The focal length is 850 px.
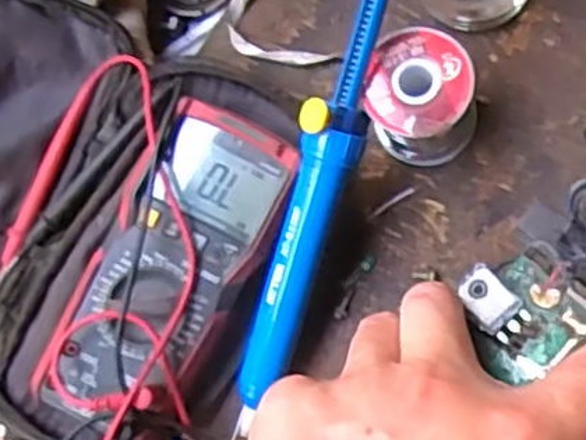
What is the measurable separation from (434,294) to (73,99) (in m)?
0.334

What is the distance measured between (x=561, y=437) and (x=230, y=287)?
284 millimetres

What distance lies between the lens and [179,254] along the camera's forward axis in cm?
49.1

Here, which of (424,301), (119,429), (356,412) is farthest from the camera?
(119,429)

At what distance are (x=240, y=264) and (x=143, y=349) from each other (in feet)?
0.224

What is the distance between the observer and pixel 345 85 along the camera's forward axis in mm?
462

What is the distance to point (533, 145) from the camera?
50.6 centimetres

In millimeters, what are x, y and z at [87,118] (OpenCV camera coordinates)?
(-120, -62, 536)

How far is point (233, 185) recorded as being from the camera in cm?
49.3

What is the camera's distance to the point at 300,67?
0.552m

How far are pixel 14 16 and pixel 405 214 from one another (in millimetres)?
252

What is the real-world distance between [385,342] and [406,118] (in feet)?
0.722

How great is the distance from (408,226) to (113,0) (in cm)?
22.4

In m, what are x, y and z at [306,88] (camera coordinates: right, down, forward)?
(0.009, -0.085, 0.552)

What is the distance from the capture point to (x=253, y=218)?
49.1 cm

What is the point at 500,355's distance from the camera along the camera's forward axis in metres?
0.294

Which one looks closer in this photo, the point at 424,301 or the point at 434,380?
the point at 434,380

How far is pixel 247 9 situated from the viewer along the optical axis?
0.556 m

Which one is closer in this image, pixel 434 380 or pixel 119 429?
pixel 434 380

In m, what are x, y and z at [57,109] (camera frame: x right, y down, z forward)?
(-0.138, -0.067, 0.543)

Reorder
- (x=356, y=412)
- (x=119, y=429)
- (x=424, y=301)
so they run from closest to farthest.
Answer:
(x=356, y=412), (x=424, y=301), (x=119, y=429)

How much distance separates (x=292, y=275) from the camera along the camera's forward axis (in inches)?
18.61
